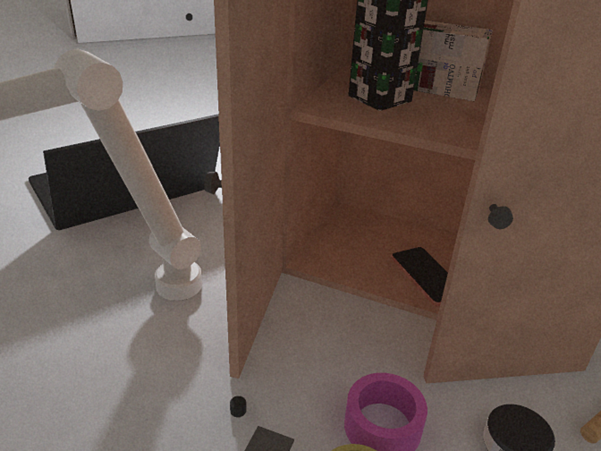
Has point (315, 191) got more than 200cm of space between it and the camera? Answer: No.
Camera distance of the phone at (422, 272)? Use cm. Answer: 101
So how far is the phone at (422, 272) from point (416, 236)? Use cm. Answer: 12
